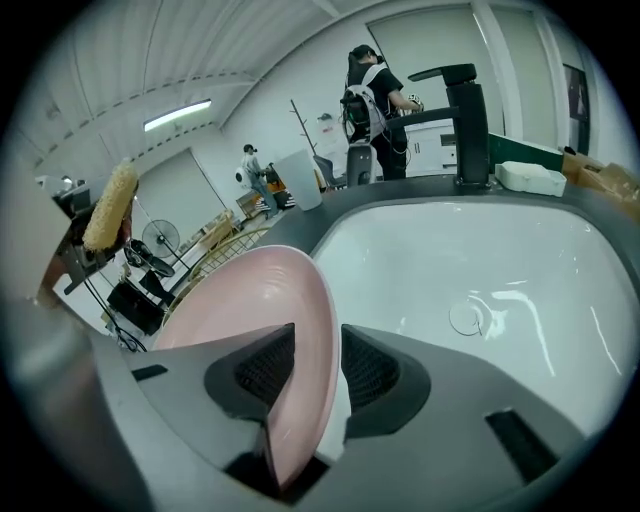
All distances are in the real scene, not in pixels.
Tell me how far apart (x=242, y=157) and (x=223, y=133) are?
94.9cm

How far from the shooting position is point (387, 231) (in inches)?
7.69

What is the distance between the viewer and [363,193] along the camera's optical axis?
0.969 feet

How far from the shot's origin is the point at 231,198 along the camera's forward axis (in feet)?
12.343

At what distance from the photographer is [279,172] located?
0.298 meters

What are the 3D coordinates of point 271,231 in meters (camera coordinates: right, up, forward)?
(-0.113, 0.049, 0.339)

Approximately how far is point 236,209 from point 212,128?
2.404 meters

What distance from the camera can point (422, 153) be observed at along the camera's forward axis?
144.9cm

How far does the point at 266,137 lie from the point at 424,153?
3.065 meters

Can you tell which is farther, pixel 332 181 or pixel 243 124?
pixel 243 124

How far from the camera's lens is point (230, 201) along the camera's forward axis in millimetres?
3763

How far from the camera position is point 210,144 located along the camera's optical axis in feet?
9.691

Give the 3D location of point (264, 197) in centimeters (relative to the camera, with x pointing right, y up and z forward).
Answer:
(-123.3, 121.6, 311.6)

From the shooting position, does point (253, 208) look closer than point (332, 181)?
No

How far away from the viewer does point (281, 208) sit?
10.812 ft

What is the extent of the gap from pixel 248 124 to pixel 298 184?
397.7 centimetres

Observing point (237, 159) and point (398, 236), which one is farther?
point (237, 159)
